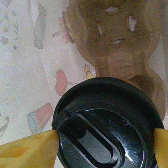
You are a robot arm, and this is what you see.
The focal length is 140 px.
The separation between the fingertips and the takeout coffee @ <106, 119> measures 15 mm.
